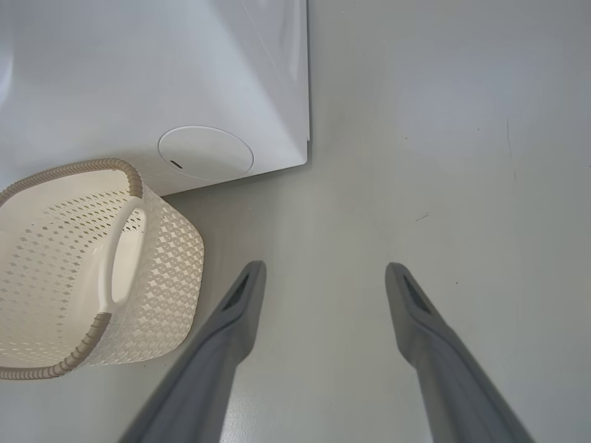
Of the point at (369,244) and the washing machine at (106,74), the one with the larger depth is the point at (369,244).
